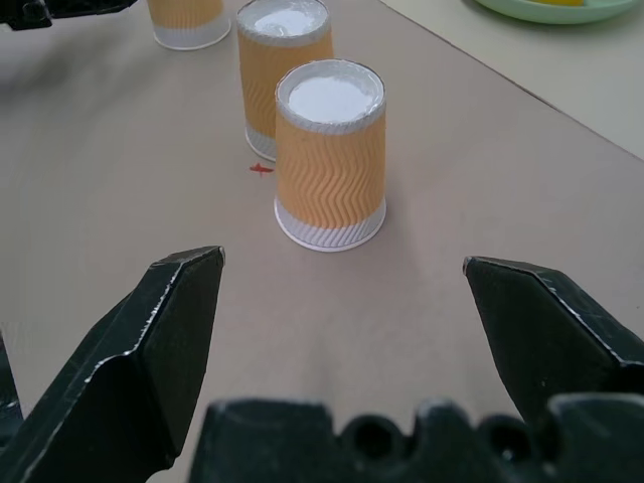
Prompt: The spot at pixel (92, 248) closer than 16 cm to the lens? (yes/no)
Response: No.

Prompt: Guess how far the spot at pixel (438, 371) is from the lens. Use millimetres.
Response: 202 mm.

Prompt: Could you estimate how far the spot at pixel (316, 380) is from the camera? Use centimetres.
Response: 20.1 cm.

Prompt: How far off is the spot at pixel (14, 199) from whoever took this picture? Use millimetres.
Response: 274 mm.

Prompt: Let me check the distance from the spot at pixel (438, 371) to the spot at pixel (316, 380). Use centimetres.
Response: 6.2 cm.

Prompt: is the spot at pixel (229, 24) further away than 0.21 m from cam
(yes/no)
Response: Yes.

